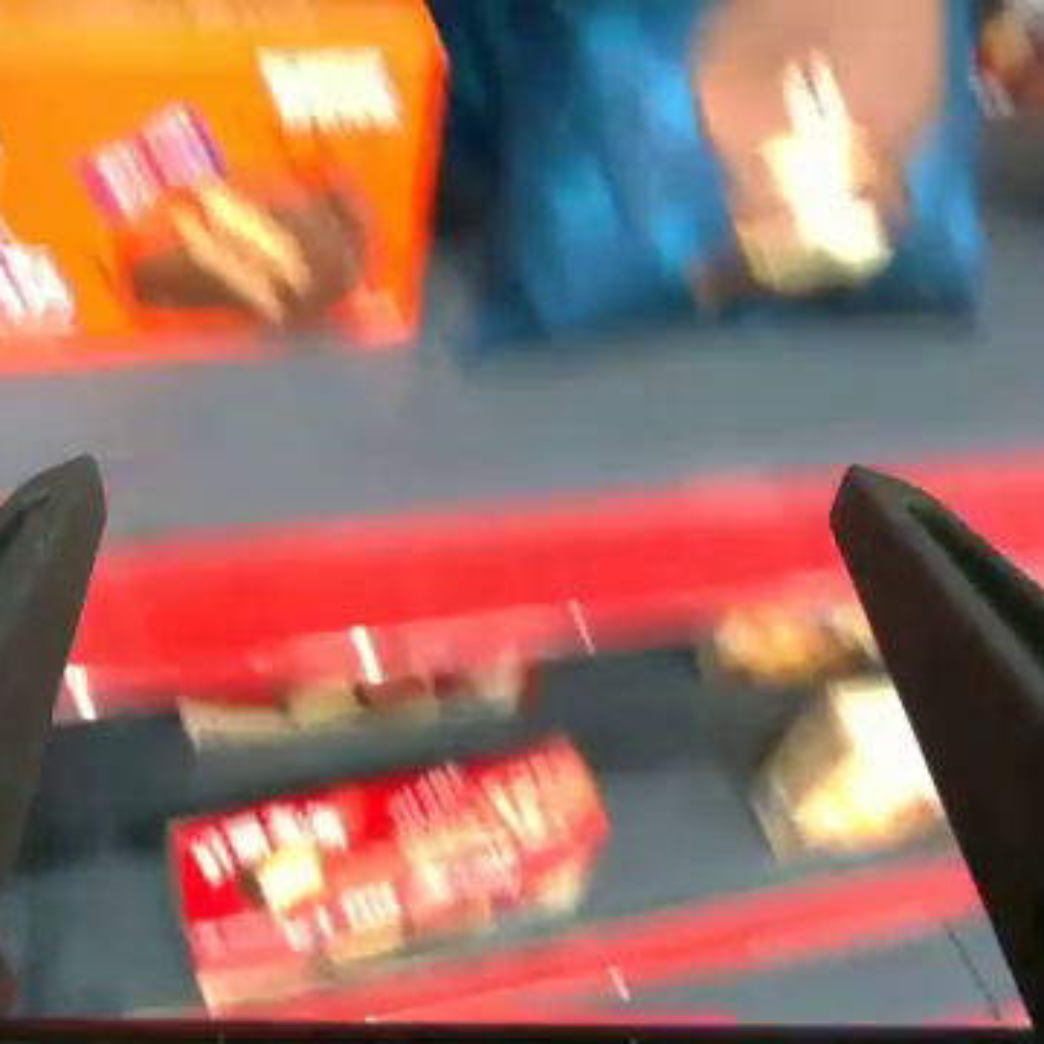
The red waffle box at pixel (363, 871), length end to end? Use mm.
236

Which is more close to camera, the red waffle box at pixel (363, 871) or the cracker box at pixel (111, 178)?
cracker box

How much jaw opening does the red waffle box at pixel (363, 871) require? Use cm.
10.3

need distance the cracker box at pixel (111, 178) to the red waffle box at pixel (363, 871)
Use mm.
380

